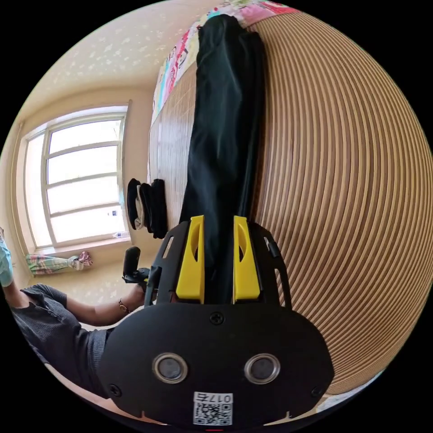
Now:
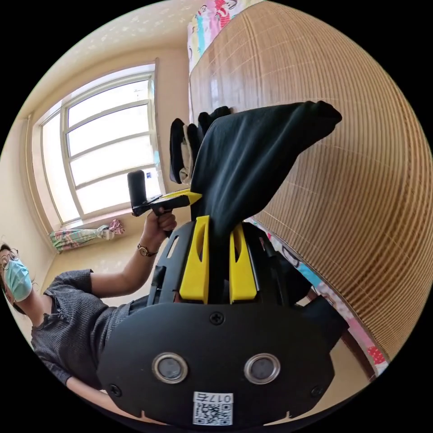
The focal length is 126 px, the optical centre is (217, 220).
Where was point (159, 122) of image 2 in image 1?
[125, 165]
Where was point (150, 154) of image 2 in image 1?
[116, 193]
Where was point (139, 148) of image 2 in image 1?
[107, 186]
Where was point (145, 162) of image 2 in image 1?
[112, 200]
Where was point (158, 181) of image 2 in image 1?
[122, 219]
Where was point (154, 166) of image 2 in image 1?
[119, 204]
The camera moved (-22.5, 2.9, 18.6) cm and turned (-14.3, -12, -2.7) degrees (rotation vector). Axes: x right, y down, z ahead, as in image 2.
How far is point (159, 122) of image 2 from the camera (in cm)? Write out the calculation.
In image 1: (125, 165)
Lens distortion: too large to triangulate
Depth ~ 109.1 cm
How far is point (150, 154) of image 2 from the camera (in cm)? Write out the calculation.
In image 1: (116, 193)
Lens distortion: too large to triangulate
Depth ~ 141.3 cm
